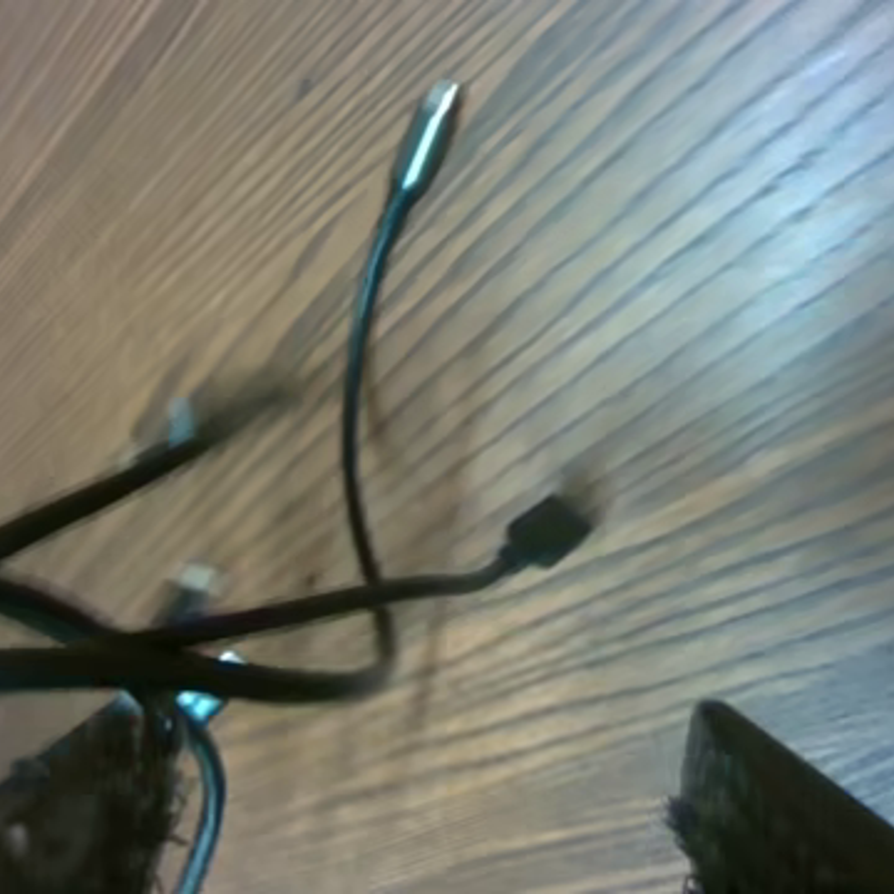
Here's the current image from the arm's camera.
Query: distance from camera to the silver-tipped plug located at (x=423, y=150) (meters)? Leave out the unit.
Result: 0.223
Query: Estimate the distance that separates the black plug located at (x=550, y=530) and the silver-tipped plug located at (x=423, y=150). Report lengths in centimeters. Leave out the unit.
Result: 11.1
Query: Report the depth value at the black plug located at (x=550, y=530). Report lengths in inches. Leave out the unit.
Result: 8.8
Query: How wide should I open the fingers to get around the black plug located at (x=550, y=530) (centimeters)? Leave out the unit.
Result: 1.7
